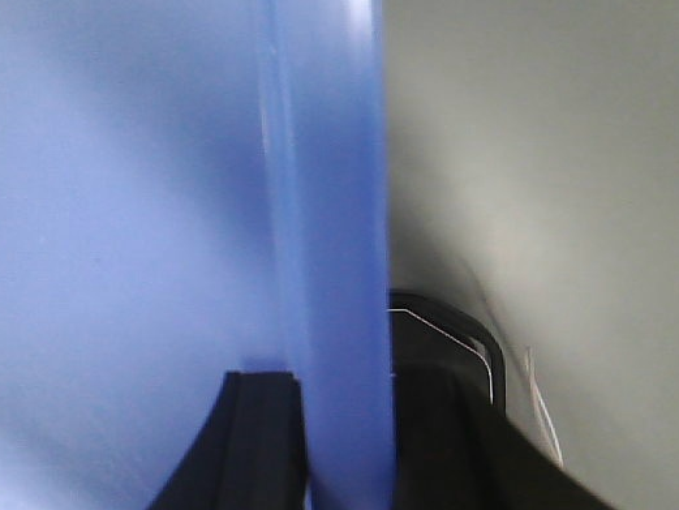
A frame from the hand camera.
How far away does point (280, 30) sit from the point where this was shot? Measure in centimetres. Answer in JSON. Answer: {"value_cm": 8.0}
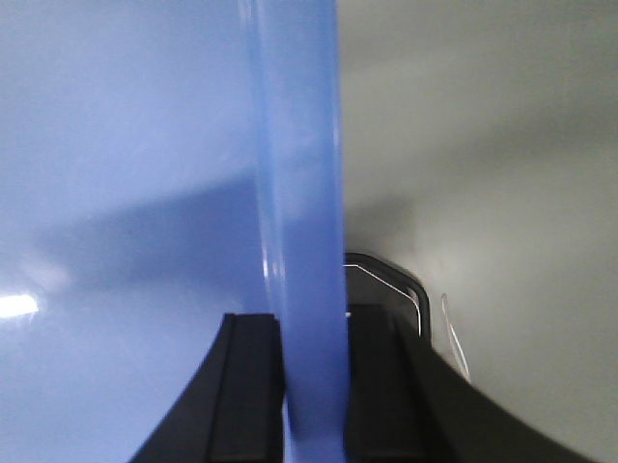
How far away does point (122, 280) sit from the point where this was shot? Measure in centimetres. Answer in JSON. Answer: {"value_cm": 16.2}
